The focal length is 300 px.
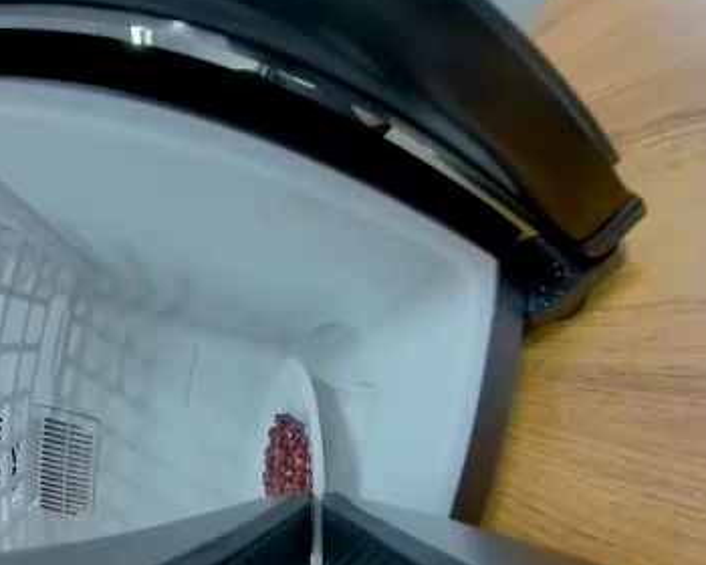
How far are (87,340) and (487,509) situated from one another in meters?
0.30

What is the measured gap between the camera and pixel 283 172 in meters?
0.08

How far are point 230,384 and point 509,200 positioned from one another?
24.5 cm

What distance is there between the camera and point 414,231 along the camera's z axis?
0.315ft

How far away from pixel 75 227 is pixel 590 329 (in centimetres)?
23.4

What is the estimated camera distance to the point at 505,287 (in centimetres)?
11.3

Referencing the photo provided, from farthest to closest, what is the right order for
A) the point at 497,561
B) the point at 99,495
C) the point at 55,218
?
the point at 99,495, the point at 55,218, the point at 497,561

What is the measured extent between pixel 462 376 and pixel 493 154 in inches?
2.76

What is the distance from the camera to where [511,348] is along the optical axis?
0.363 ft

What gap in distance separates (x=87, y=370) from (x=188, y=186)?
223 millimetres

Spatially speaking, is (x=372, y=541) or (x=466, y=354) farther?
(x=466, y=354)

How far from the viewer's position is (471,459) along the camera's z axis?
0.09 metres

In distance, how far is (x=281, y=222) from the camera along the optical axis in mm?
97

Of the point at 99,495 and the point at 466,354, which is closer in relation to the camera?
the point at 466,354

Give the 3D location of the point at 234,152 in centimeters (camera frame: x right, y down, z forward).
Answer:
(-2.9, -3.4, 7.4)

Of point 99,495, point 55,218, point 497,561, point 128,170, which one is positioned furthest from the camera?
point 99,495

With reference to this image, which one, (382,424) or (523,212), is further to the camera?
(382,424)

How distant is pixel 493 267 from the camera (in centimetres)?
11.1

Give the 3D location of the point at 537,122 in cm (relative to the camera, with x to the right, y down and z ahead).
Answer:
(4.5, -4.1, 6.9)

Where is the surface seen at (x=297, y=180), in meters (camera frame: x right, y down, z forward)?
(-0.014, -0.027, 0.081)

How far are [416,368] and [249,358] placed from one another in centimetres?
18.4

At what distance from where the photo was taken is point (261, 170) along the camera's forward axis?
3.03 inches

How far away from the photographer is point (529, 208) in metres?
0.09
